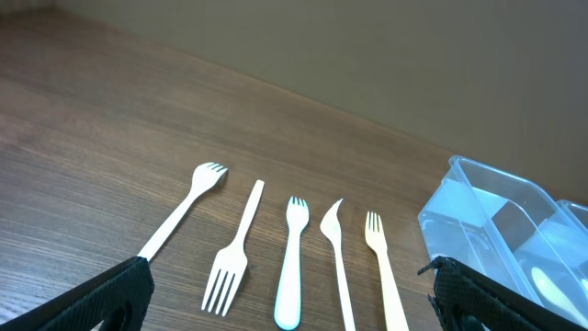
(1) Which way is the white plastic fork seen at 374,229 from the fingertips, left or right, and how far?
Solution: The arm's lateral step to align the jaws with the white plastic fork seen at 374,229 is 0.096m to the right.
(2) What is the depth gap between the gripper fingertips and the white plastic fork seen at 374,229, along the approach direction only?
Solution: The along-axis distance from the fingertips to the white plastic fork seen at 374,229 works out to 0.220m.
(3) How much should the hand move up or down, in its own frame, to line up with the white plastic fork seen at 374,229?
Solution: The TCP, moving up or down in the gripper's own frame to center on the white plastic fork seen at 374,229, needs to go 0.155m down.
